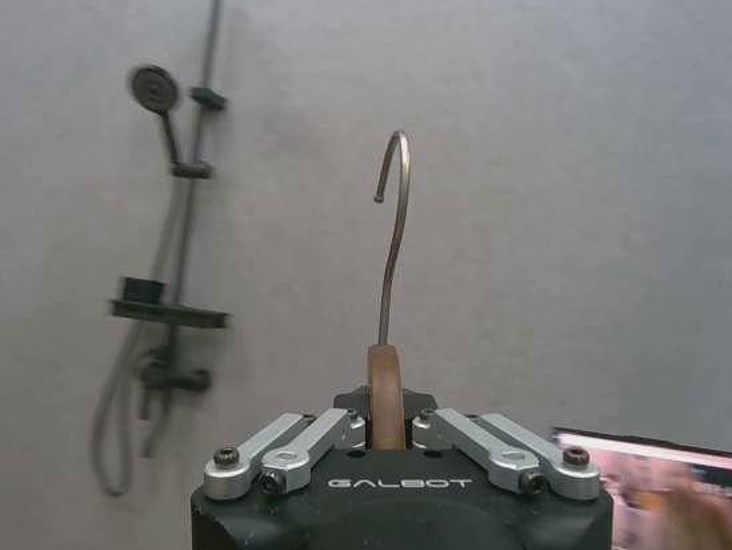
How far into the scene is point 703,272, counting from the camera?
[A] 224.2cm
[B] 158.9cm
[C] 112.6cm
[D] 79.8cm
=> [C]
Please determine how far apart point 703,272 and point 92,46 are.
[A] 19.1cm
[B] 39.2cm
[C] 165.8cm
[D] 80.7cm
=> [C]
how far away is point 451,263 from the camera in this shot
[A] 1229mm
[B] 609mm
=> [A]
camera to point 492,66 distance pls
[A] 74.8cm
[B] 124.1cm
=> [B]
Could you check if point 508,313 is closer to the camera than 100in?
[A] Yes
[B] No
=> [A]
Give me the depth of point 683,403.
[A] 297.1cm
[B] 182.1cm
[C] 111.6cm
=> [C]
